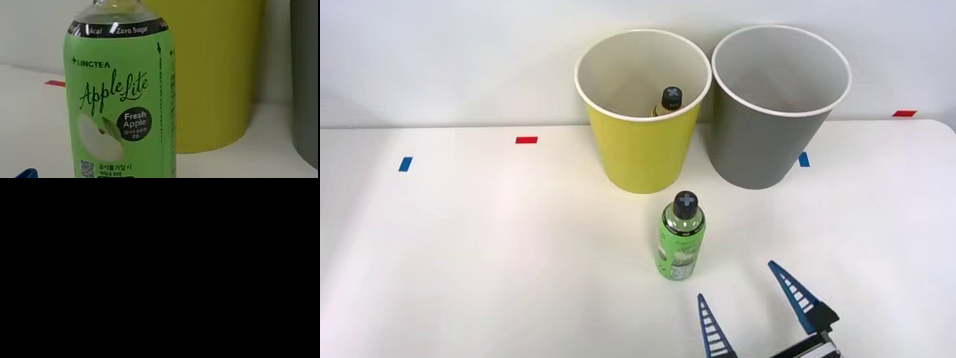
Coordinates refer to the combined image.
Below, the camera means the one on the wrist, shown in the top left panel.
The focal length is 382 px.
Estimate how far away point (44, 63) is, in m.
0.666
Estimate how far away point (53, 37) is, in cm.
63.7
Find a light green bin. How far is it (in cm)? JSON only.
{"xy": [207, 26], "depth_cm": 35.0}
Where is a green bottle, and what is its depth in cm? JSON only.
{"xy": [124, 122], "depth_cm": 19.9}
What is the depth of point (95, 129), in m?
0.201
